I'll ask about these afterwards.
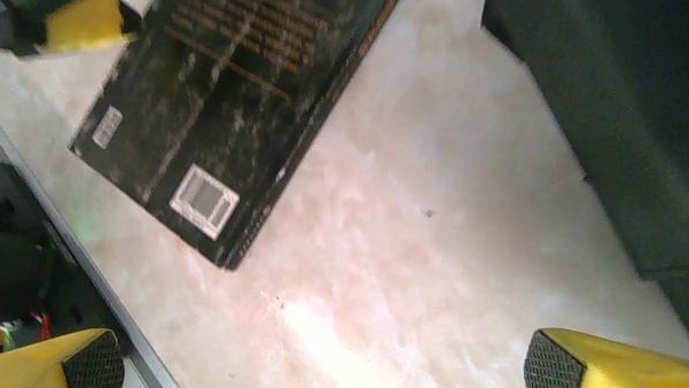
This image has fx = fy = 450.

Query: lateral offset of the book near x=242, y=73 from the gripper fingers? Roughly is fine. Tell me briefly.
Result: Estimate: 5 cm to the left.
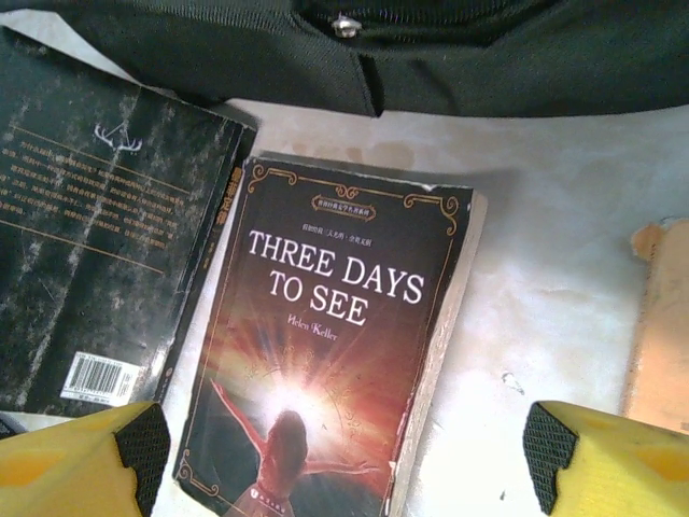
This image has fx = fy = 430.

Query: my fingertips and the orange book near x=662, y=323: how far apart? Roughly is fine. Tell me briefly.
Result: It's 15 cm.
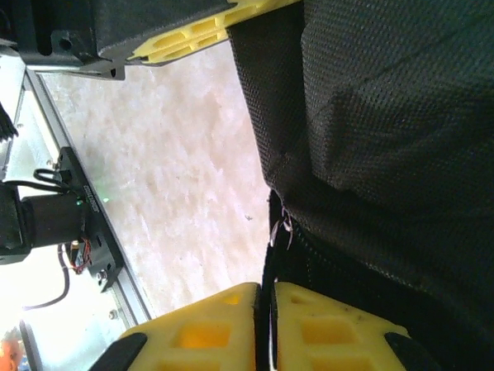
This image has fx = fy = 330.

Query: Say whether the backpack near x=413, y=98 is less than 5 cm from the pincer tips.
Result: No
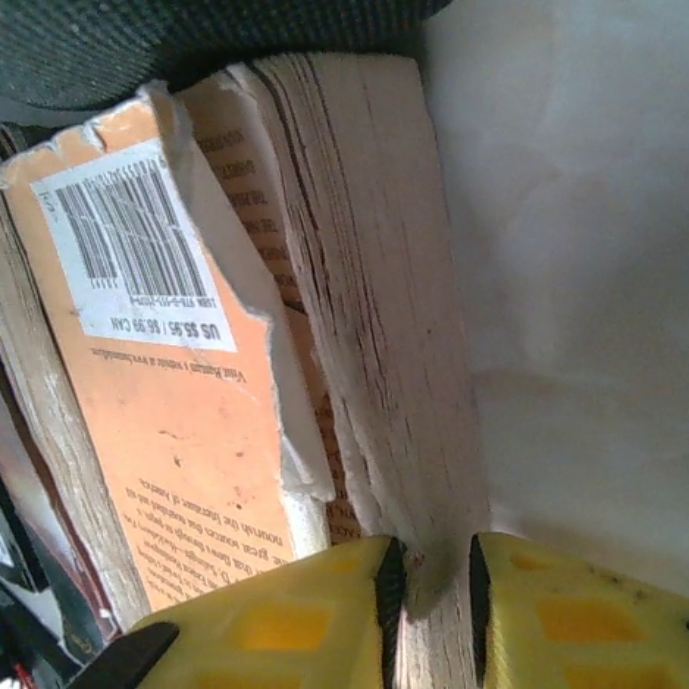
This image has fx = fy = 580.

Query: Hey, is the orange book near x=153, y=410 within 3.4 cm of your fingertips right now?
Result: No
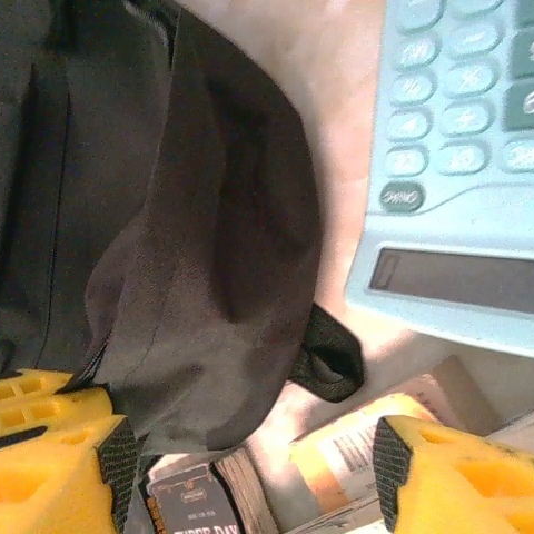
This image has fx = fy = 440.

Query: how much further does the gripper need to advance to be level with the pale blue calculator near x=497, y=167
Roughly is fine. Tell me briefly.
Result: Around 8 cm to go.
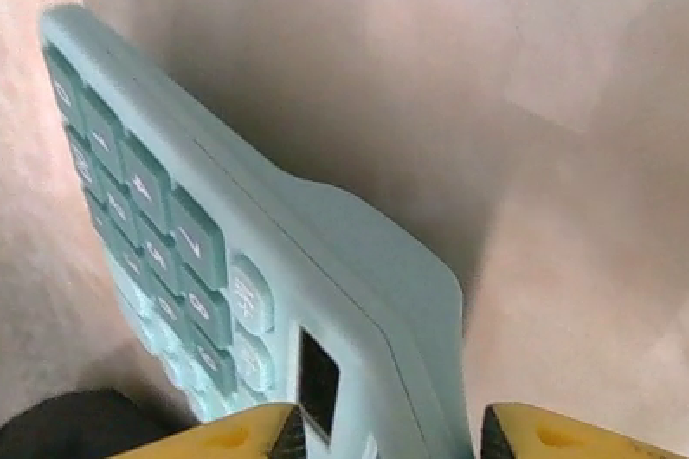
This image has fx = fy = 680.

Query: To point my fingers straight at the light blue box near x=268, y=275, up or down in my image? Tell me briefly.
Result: Up in the wrist-cam view.
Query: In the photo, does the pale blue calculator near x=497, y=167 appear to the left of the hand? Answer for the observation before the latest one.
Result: No
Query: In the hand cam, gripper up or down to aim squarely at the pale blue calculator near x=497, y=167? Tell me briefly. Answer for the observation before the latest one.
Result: Up in the wrist-cam view.
